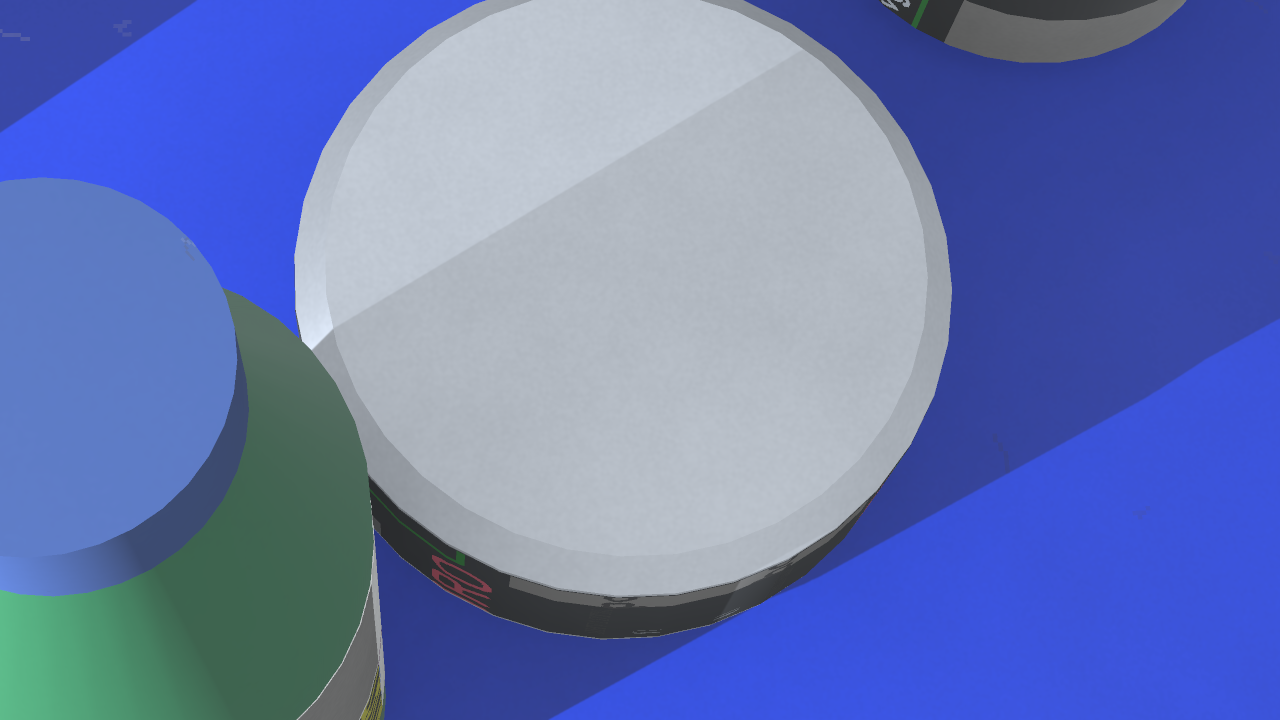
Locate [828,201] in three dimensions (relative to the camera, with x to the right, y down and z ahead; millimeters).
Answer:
(24, -21, 308)

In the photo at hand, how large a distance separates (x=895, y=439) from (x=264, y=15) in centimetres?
11.6

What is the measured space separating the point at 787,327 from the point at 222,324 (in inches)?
5.17

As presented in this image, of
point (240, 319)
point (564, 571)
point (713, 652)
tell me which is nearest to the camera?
point (240, 319)

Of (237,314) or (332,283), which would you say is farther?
(332,283)

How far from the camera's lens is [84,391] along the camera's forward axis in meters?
0.178

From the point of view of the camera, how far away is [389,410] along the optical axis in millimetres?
294

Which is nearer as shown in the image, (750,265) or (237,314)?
(237,314)

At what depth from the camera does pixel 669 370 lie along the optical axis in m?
0.299

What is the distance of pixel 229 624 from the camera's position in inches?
8.03

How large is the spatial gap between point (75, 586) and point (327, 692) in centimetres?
5.4

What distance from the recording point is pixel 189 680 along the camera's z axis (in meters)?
0.206

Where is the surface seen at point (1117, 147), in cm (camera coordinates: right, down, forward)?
(7.1, -3.1, 35.3)

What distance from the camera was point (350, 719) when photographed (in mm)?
262

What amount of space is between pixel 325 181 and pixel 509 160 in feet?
0.078

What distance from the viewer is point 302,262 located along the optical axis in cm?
30.2

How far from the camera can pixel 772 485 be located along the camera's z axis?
0.970ft

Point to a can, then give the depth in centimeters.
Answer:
(622,306), 30.1 centimeters
